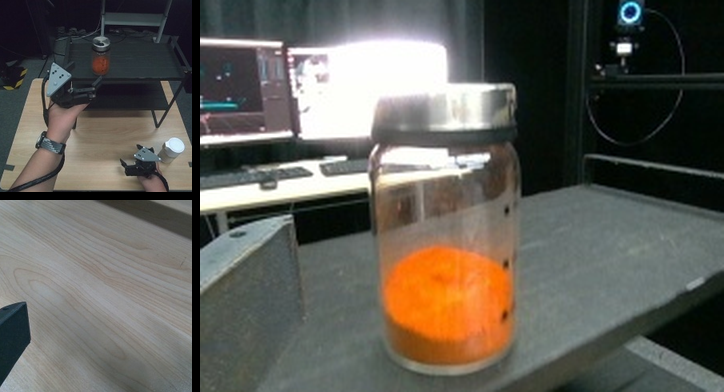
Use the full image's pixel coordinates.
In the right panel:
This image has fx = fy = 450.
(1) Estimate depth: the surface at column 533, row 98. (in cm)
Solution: approximately 155.3 cm
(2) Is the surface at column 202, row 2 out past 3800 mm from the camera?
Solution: nope
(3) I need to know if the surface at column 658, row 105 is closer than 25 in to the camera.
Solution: nope
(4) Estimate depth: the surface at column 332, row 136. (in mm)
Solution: approximately 2046 mm
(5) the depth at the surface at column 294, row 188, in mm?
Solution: approximately 1571 mm
